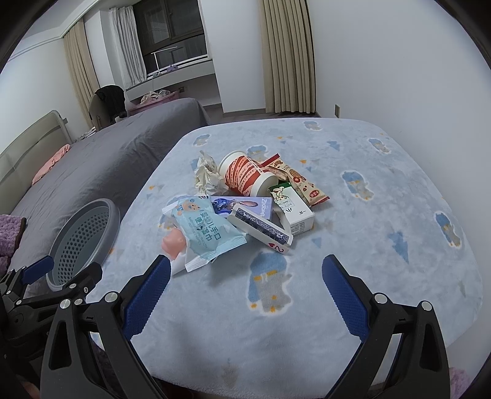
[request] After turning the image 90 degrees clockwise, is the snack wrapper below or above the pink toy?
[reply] Below
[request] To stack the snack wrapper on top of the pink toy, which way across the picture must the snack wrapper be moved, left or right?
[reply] Left
